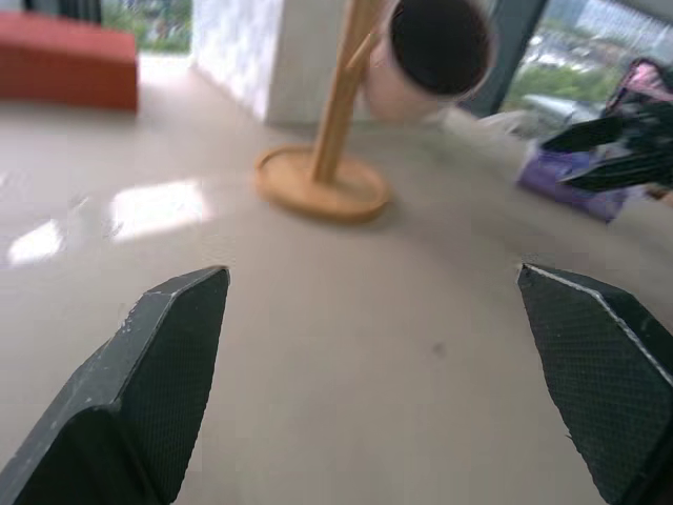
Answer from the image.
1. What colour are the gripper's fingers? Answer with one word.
Black
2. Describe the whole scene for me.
A gripper's two fingers reach over a pale, shiny surface. Ahead is a wooden stand with a pink mug hanging from it, with a red box-like object to the left and a purple pack to the right near another dark gripper. Windows in the background look out on greenery and buildings.
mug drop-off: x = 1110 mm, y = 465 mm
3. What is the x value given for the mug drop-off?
1110 mm
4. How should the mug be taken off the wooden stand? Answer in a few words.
Steady the stand, then lift gently.
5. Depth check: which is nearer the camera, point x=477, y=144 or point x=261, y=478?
point x=261, y=478
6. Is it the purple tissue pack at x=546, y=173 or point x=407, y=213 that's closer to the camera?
point x=407, y=213
